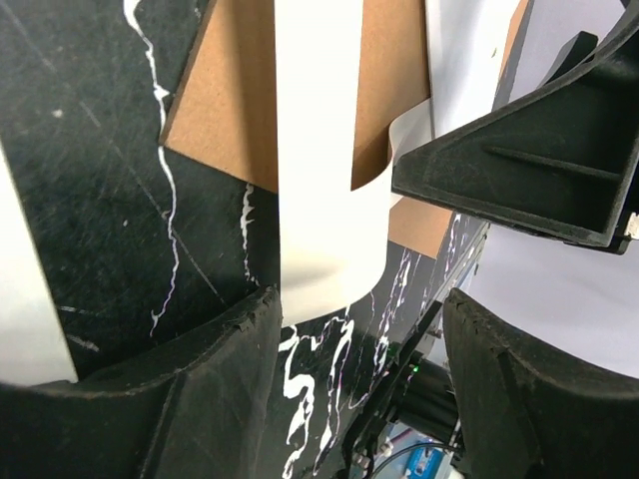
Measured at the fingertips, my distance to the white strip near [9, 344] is 10 centimetres.
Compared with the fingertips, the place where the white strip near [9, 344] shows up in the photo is lower.
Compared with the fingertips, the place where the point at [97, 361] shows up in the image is lower.
